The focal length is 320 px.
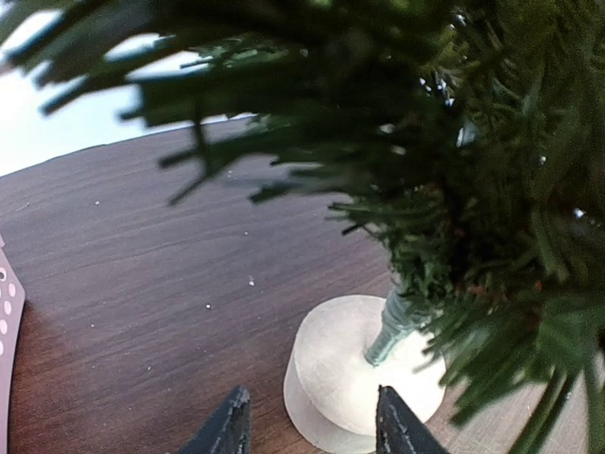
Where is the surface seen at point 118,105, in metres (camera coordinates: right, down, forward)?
(-0.260, -0.178, 0.354)

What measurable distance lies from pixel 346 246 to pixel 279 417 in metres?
0.15

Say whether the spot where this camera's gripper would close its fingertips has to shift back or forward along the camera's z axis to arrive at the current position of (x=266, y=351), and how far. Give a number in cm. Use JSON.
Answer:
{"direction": "forward", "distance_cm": 9.2}

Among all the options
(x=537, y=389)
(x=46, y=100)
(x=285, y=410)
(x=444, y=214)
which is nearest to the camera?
(x=444, y=214)

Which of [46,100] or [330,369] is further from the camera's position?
[46,100]

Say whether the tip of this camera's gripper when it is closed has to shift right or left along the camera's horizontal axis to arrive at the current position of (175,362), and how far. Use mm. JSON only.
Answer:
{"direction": "left", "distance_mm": 81}

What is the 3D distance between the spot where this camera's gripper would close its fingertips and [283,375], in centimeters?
8.8

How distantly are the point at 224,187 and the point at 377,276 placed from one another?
17.1 cm

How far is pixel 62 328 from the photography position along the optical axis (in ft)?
0.53

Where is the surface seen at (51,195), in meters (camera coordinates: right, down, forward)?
(-0.271, -0.043, 0.256)

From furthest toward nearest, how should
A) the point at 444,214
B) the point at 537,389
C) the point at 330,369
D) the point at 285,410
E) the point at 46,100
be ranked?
the point at 46,100, the point at 537,389, the point at 285,410, the point at 330,369, the point at 444,214

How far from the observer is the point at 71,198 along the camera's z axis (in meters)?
0.26

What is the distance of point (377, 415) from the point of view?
9.0 centimetres

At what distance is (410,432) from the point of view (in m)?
0.06

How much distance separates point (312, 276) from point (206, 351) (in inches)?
3.81

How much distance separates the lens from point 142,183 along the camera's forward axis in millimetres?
294

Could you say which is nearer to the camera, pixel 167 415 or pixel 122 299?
pixel 167 415

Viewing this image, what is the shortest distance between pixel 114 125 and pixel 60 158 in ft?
0.30

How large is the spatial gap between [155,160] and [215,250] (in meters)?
0.17

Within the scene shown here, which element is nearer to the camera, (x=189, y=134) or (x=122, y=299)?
(x=122, y=299)

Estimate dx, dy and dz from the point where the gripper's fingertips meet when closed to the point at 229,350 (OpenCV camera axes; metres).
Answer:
(-0.050, 0.016, 0.088)

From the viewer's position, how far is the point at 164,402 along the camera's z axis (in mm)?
147

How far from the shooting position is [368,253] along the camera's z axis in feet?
0.88

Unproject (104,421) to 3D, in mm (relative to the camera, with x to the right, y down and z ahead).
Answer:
(-113, 101, 129)

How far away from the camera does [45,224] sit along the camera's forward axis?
22.5 cm

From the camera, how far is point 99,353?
15.8 cm

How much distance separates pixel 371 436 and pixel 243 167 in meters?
0.29
